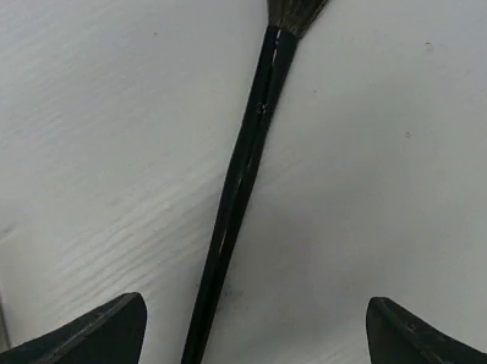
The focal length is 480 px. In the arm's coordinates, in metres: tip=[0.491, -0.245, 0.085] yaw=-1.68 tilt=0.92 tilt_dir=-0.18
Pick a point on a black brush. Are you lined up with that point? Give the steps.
Black brush: at (243, 177)
Where the gripper would land if lowered vertically: (248, 295)
Offset right in the image ~ -0.002 m
Offset up in the image ~ 0.049 m
Image right, in the arm's axes = (cos(yaw), sin(yaw)) = (cos(-1.68), sin(-1.68)) = (-0.109, -0.994)
Image up, in the arm's axes = (-sin(yaw), cos(yaw)) = (0.994, -0.109)
Move = offset right * image right + offset up * image up = -0.002 * (-0.109, -0.994) + 0.049 * (0.994, -0.109) = (0.049, -0.003) m
New position = tip + move = (0.491, -0.245) + (0.049, -0.003) = (0.540, -0.248) m
Distance to move = sqrt(0.049**2 + (-0.003)**2) = 0.049 m
Lined up (within 0.02 m)? 0.049 >= 0.02, so no
